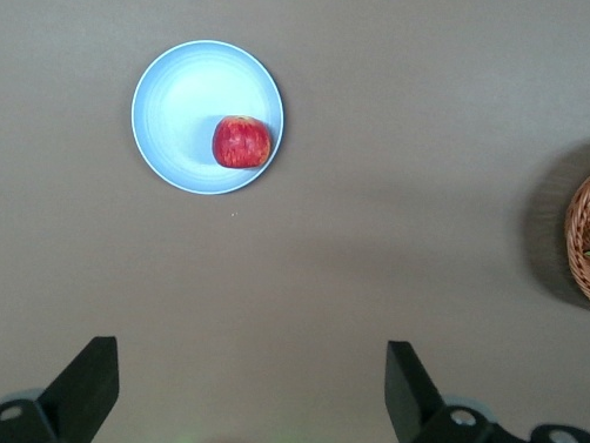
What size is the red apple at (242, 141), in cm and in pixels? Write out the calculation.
Real span ≈ 7.0 cm
Opposite edges: (213, 141), (269, 141)
Apparent span = 269 - 213 = 56 px
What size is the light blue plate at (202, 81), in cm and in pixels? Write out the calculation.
Real span ≈ 19.9 cm
Opposite edges: (207, 40), (207, 193)
Apparent span = 193 - 40 = 153 px
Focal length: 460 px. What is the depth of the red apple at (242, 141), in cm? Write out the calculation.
Depth = focal length * real span / apparent span = 460 * 7.0 / 56 = 57.5 cm
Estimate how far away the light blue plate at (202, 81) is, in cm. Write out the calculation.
Depth = focal length * real span / apparent span = 460 * 19.9 / 153 = 59.8 cm
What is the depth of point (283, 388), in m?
0.695
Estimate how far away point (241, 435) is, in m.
0.712
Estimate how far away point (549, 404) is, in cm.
69.7
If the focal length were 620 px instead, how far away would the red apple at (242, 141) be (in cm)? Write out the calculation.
Depth = focal length * real span / apparent span = 620 * 7.0 / 56 = 77.5 cm
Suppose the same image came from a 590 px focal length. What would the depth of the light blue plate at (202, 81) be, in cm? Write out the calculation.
Depth = focal length * real span / apparent span = 590 * 19.9 / 153 = 76.7 cm
